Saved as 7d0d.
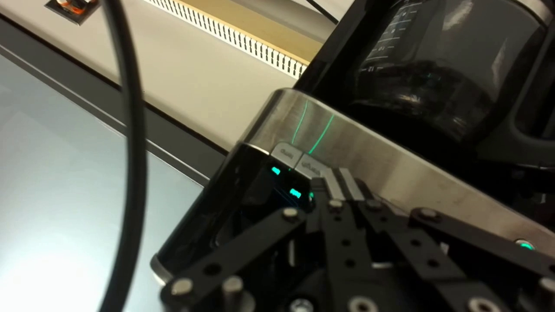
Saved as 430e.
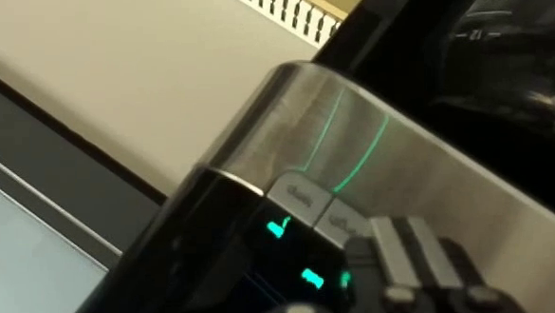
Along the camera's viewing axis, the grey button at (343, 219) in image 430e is 19.3 cm out.
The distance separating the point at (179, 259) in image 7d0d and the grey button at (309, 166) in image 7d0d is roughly 8.8 cm.
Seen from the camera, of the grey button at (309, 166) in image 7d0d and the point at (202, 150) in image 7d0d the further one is the point at (202, 150) in image 7d0d.
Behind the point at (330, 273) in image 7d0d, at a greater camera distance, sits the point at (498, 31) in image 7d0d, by 10.4 cm.
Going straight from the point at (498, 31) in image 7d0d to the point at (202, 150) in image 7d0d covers 48.8 cm.
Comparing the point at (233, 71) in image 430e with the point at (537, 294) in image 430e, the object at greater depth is the point at (233, 71) in image 430e.
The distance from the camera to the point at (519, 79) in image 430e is 21.5 cm.
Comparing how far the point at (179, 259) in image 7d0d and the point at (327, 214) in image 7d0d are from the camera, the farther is the point at (179, 259) in image 7d0d.
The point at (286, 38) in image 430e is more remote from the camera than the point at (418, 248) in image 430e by 48.1 cm.
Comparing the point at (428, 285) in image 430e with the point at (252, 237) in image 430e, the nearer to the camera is the point at (428, 285) in image 430e.
